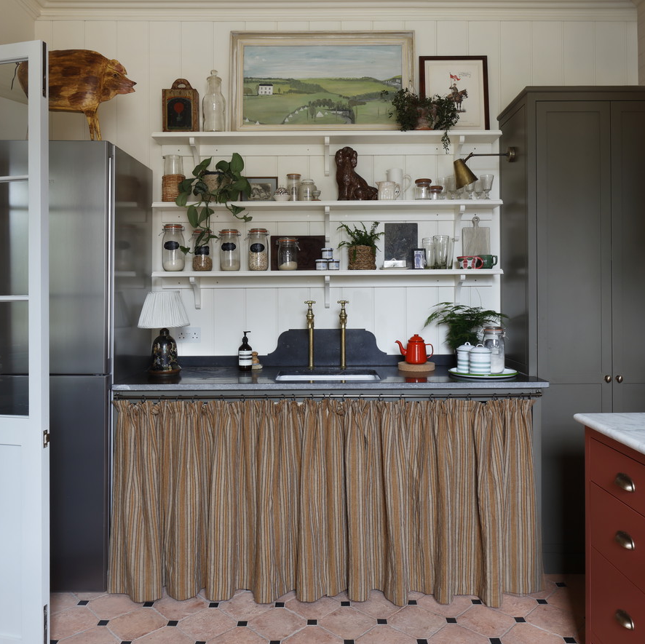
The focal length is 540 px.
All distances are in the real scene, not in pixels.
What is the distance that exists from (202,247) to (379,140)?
3.87 ft

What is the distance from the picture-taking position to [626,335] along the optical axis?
2.77 metres

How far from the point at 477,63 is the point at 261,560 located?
296cm

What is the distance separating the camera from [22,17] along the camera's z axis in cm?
302

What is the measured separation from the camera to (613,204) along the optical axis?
2.77 metres

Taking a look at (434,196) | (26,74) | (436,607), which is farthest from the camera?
(434,196)

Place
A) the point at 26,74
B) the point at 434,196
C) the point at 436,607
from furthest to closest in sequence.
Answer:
the point at 434,196, the point at 436,607, the point at 26,74

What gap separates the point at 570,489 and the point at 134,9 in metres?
3.62

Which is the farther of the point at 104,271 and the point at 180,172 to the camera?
the point at 180,172

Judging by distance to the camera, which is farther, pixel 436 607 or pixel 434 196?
pixel 434 196

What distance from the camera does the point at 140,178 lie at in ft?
9.69

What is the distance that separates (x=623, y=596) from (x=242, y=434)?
5.19 ft

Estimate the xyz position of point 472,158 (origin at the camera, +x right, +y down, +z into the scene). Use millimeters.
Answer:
(878, -958, 3184)

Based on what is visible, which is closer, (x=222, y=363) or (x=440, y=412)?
(x=440, y=412)

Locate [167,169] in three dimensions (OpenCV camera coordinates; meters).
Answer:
(-0.89, -0.88, 3.09)

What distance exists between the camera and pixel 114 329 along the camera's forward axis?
101 inches

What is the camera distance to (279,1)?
315 cm

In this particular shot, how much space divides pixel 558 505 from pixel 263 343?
1794 mm

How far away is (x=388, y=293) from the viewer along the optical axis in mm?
3202

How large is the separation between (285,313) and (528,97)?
1.72 metres

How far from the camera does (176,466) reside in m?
2.51

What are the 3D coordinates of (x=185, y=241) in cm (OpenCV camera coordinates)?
(-80, -47, 315)

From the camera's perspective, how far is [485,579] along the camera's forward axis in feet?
8.13
